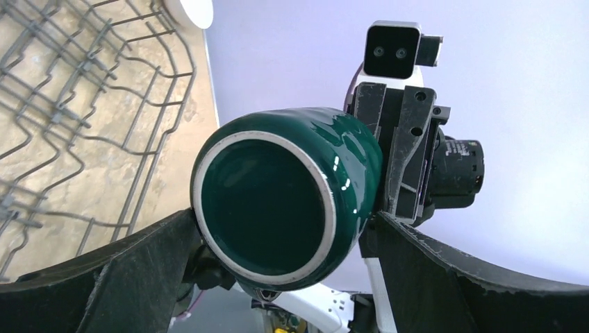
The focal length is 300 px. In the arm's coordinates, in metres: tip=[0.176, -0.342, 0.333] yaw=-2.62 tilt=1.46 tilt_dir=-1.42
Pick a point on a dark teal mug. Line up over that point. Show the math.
Dark teal mug: pixel (287, 169)
Where the gripper would land: left of the image
Error right in the image: about -0.036 m, after correcting for the viewing angle (in raw pixels, the point is right of the landing spot)
Error up in the image: about 0.011 m
Image right, in the arm's axes = (cos(yaw), sin(yaw)) = (cos(-2.62), sin(-2.62)) = (-0.867, -0.498)
Image up, in the arm's axes = (-sin(yaw), cos(yaw)) = (0.498, -0.867)
Move = error right * image right + error up * image up = -0.036 * (-0.867, -0.498) + 0.011 * (0.498, -0.867) = (0.037, 0.008) m
Goal = tip + move = (0.176, -0.342) + (0.037, 0.008) = (0.213, -0.334) m
Length of the move = sqrt(0.037^2 + 0.008^2) = 0.038 m
Lined up before the move (within 0.02 m)? 0.038 >= 0.02, so no
